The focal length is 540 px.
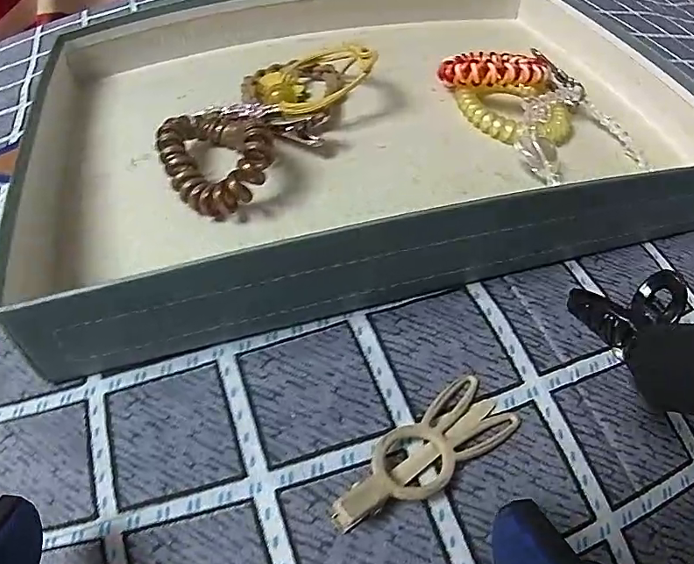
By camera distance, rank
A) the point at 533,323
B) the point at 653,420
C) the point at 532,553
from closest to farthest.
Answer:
the point at 532,553 → the point at 653,420 → the point at 533,323

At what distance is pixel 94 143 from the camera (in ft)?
0.728

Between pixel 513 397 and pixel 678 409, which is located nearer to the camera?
pixel 678 409

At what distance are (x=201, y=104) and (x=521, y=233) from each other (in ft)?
0.525

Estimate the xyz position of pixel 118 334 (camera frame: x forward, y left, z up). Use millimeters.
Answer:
(134, 60, -13)

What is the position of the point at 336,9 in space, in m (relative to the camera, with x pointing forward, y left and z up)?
(0.294, 0.001, 0.162)

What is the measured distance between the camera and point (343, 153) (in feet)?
0.684

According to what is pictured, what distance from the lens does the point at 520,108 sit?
0.238 m

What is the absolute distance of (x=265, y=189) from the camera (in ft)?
0.635

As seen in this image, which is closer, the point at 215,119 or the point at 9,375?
the point at 9,375

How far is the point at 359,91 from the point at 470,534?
195 millimetres

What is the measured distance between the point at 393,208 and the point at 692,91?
173 millimetres

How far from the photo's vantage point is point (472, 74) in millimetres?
221

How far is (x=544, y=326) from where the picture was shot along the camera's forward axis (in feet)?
0.516

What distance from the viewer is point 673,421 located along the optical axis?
0.136 metres

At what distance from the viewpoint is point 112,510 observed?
11.6 cm

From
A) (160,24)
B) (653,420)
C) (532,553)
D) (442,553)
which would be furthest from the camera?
(160,24)

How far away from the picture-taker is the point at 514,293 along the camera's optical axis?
0.547 feet

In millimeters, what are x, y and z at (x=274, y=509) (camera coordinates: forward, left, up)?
(120, 16, -54)

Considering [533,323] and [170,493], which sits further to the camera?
[533,323]

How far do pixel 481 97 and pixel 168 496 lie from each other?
21.3 cm

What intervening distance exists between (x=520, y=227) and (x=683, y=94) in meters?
0.157

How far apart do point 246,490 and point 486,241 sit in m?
0.095
